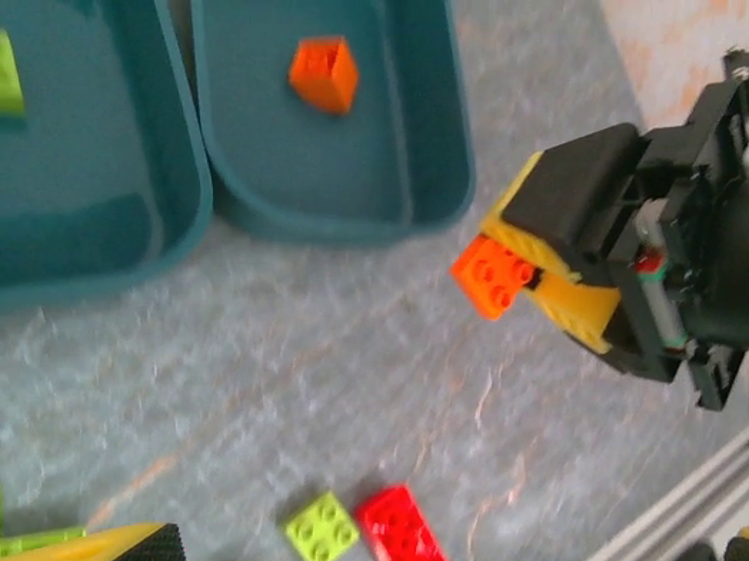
Of the two objects, the small yellow-green lego near (320, 531) and the orange lego near (325, 72), the one with the shorter real length is the small yellow-green lego.
In camera directions, the orange lego near (325, 72) must be moved to the small red lego near (406, 550) by 0.055 metres right, 0.299 metres down and 0.027 metres back.
The way the small yellow-green lego near (320, 531) must go, vertically in the frame, to land at the orange lego near (325, 72) is up.
